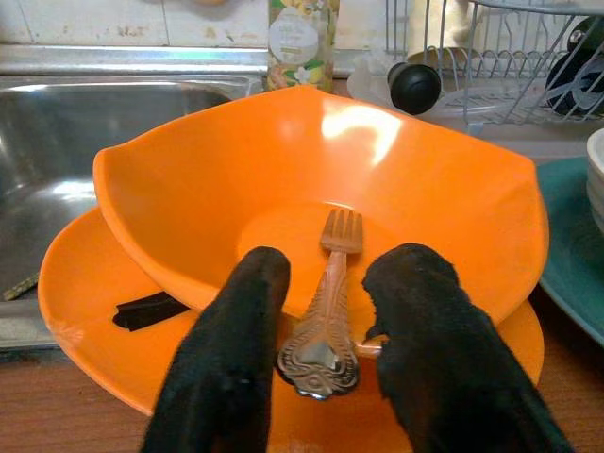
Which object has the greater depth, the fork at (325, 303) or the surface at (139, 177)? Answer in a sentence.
Of the fork at (325, 303) and the surface at (139, 177), the camera is farther from the surface at (139, 177).
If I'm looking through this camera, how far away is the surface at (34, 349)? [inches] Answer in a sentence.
In camera coordinates, the surface at (34, 349) has a depth of 6.7 in.
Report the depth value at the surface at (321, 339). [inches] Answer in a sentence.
From the viewpoint of this photo, the surface at (321, 339) is 3.9 in away.
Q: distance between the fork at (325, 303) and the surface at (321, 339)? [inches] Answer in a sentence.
In the real scene, the fork at (325, 303) and the surface at (321, 339) are separated by 1.0 in, point to point.
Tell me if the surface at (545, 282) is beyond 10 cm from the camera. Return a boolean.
true
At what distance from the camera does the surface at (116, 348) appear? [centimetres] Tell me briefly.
The surface at (116, 348) sits 15.3 cm from the camera.
